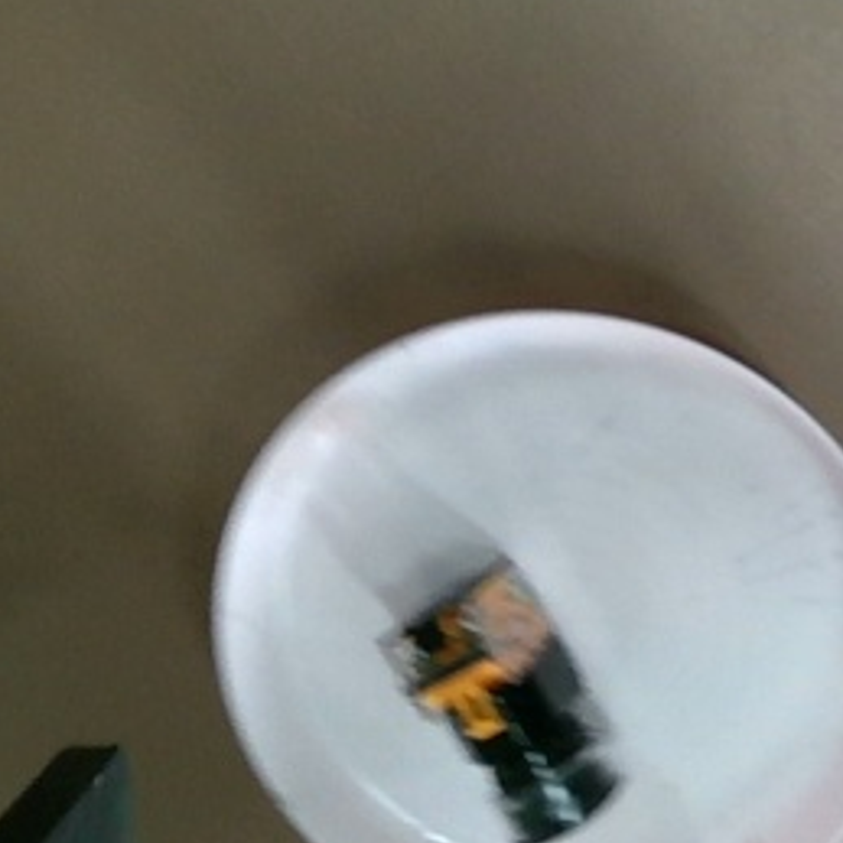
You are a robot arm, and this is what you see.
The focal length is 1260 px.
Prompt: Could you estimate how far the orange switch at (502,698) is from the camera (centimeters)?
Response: Maybe 31.6 centimeters.

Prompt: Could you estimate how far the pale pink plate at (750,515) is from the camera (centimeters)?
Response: Maybe 33.7 centimeters.

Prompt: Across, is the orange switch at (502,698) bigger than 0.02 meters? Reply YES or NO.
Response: YES

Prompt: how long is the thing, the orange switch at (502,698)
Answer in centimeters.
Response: Around 6.8 centimeters long.

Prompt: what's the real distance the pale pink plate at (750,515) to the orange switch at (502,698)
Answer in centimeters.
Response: It's about 8.0 centimeters.

